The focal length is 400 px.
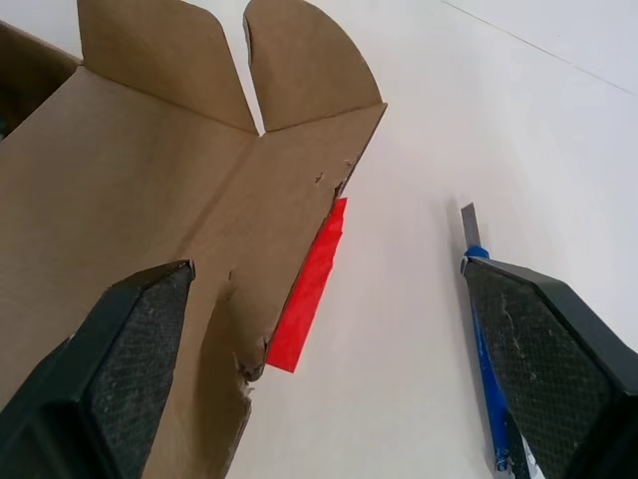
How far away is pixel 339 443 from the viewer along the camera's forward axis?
0.551ft

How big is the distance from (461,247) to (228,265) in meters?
0.14

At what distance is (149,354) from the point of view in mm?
74

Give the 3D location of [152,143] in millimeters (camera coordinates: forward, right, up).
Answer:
(174, -72, 43)

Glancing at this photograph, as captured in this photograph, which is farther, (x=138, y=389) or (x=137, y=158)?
(x=137, y=158)

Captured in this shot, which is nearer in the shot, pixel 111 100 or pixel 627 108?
pixel 111 100

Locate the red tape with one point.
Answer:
(310, 289)

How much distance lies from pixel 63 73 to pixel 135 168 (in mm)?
62

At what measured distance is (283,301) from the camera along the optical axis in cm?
9.1

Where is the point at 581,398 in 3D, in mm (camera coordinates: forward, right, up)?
(60, 42, -25)

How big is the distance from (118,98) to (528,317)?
0.18m

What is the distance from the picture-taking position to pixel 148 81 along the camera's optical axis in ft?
0.58

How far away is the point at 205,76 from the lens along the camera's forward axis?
0.17 m

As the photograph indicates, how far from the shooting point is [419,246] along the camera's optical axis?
0.22 meters

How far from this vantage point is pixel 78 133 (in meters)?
0.17

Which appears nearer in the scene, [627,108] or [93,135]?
[93,135]

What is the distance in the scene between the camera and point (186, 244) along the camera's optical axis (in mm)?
155

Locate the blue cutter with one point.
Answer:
[483, 349]

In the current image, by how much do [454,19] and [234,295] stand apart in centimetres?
30.2
